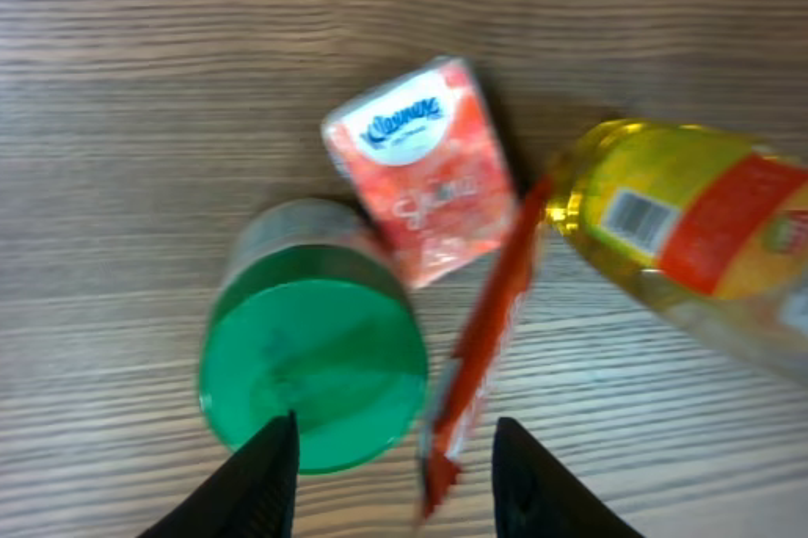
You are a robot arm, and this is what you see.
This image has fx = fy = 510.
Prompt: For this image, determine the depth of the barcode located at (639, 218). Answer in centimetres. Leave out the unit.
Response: 16.9

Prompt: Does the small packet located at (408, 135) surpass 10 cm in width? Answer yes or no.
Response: No.

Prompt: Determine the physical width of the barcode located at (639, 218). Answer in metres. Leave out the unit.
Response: 0.016

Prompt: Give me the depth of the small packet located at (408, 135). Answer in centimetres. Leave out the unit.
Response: 18.0

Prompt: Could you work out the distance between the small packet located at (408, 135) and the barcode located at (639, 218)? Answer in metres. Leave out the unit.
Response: 0.083

